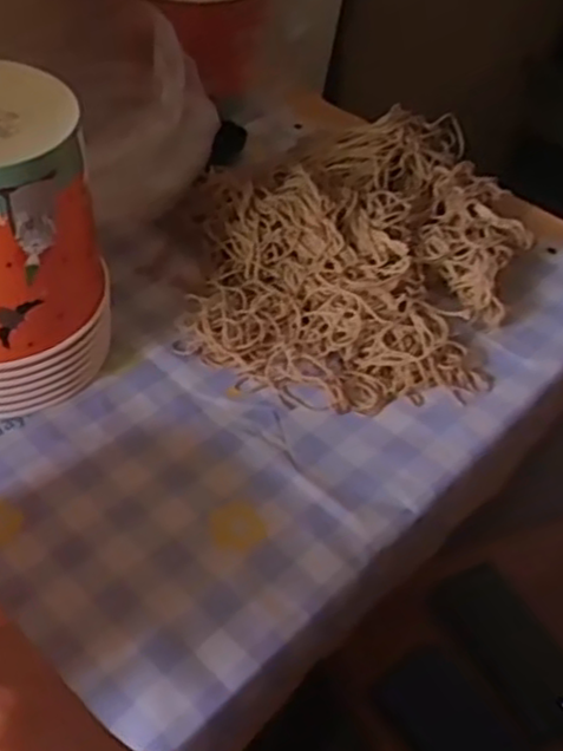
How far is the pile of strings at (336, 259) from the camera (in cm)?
65.5
